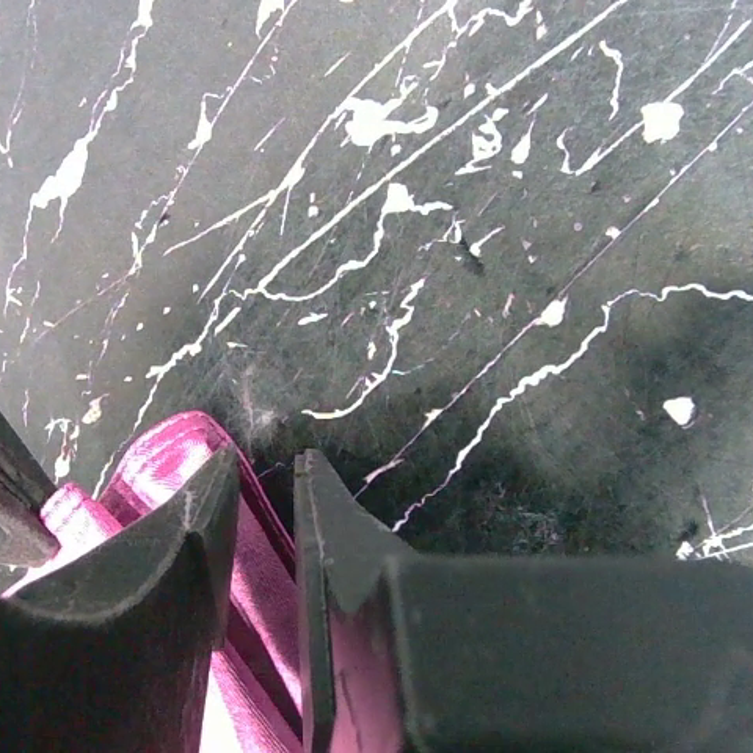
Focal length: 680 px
> distance gripper fingertips→the cloth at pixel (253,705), in mm?
51 mm
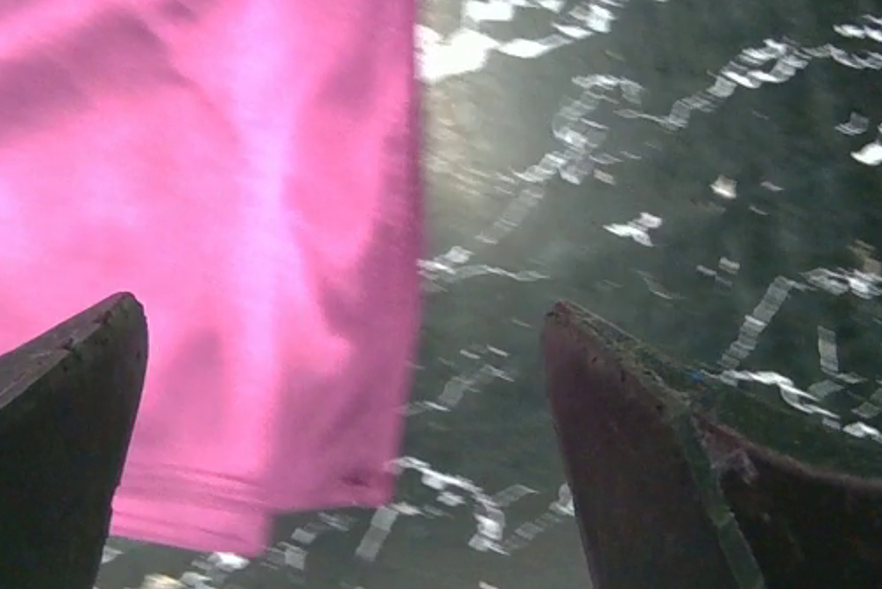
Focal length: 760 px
> distance gripper fingertips→the cloth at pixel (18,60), in mm?
132 mm
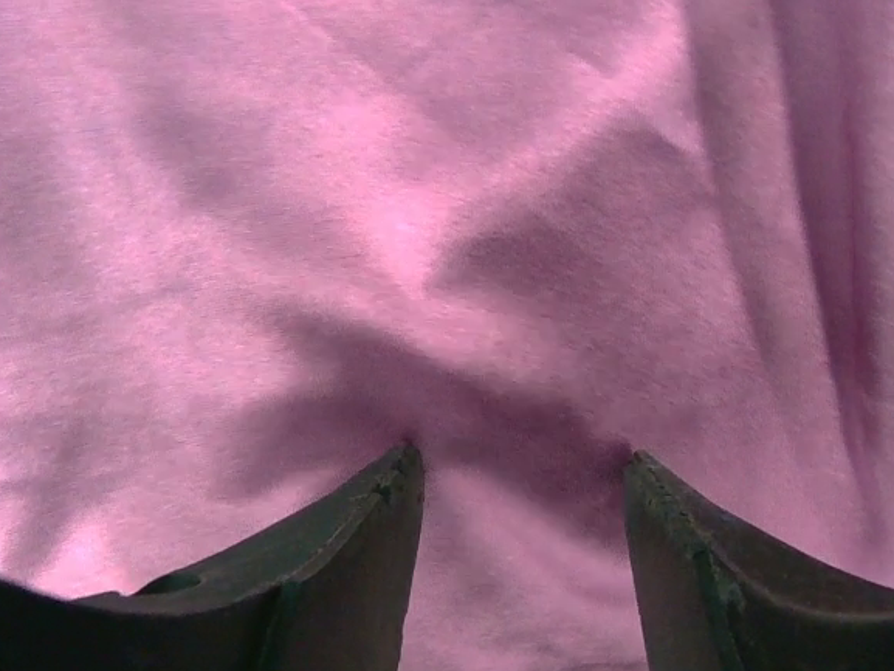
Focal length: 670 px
> distance gripper fingertips→the purple cloth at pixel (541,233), in mm?
49 mm
